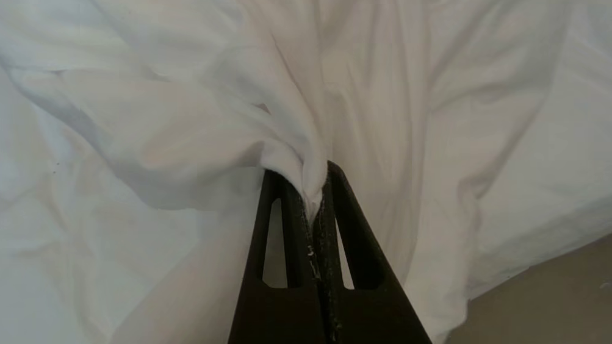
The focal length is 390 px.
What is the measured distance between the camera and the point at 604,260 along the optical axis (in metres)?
0.810

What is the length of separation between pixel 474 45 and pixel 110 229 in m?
0.339

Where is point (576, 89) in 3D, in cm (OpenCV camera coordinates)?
(19.8, -6.1, 30.5)

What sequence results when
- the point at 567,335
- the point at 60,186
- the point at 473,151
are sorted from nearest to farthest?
the point at 473,151
the point at 60,186
the point at 567,335

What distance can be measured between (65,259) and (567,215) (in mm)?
424

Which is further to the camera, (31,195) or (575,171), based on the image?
(31,195)

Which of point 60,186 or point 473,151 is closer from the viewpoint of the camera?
point 473,151

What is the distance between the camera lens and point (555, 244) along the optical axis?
305 mm

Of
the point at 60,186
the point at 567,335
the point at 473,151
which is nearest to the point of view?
the point at 473,151

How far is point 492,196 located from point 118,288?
318 mm

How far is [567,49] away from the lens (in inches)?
12.09

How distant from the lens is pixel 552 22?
30.4 centimetres

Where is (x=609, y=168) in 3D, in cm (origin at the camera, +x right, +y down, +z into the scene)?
(21.4, -0.3, 29.3)

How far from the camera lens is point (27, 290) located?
13.81 inches

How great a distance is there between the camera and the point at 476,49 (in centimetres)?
29.0

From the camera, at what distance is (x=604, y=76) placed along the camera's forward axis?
0.301m

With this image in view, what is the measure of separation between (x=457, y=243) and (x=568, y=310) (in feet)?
2.319

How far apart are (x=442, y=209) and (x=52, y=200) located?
1.179 ft

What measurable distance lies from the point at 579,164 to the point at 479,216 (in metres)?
0.084

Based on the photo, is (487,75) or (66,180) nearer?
(487,75)

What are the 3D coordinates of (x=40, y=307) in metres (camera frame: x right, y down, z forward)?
(-0.250, 0.127, 0.345)

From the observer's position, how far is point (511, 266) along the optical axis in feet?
1.004

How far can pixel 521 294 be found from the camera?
0.822m
